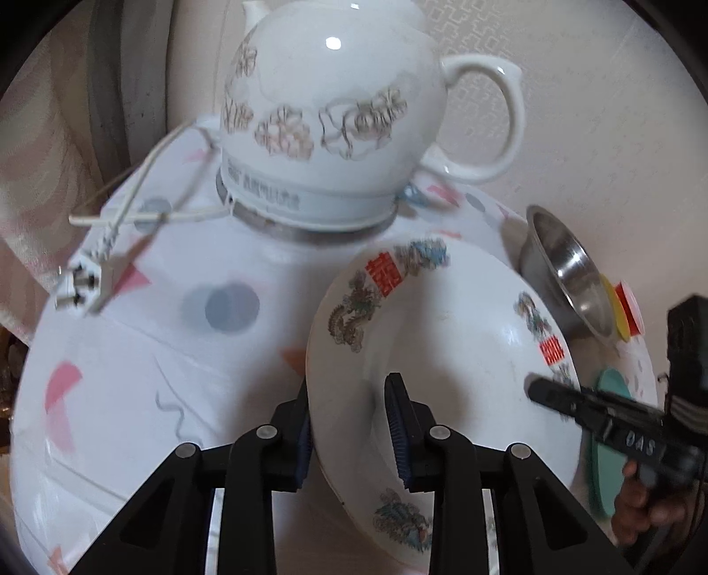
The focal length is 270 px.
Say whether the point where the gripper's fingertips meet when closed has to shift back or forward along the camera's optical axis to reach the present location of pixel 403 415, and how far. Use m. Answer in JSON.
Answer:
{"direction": "back", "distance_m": 0.043}

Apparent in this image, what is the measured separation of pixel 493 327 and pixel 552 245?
0.189 metres

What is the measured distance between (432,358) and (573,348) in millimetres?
210

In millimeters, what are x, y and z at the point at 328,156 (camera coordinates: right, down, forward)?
(-12, -77, 122)

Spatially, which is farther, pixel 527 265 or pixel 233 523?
pixel 527 265

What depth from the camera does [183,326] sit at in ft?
0.409

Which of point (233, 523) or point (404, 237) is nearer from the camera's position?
point (233, 523)

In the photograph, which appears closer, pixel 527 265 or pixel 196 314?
pixel 196 314

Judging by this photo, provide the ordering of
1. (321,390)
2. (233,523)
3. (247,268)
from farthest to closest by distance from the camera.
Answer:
(247,268) → (321,390) → (233,523)

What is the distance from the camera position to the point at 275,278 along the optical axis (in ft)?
0.509

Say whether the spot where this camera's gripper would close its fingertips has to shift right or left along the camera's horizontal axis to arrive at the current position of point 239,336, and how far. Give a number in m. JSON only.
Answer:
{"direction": "left", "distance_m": 0.058}

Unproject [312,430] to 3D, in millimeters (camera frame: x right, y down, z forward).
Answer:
(-14, 43, 89)

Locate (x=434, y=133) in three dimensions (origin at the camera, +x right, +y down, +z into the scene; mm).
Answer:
(51, -108, 137)

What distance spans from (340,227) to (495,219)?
223mm

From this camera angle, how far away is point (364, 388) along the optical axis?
12.1cm

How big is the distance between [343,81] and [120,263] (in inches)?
6.48

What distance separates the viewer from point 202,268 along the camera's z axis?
14.3cm

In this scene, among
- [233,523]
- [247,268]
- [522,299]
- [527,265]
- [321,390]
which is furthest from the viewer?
[527,265]

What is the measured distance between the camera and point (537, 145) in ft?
0.772

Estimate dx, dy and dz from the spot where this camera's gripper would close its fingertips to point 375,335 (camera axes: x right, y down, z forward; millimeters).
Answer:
(13, -21, 9)

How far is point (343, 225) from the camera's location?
0.564 ft

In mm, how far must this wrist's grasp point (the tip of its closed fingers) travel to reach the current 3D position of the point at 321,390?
32

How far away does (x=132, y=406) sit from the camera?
9.6 cm

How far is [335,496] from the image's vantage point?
0.356 ft

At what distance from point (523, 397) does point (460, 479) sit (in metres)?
0.143

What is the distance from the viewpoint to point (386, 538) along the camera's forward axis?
0.074 meters

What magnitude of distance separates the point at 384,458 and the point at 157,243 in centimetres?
18.1
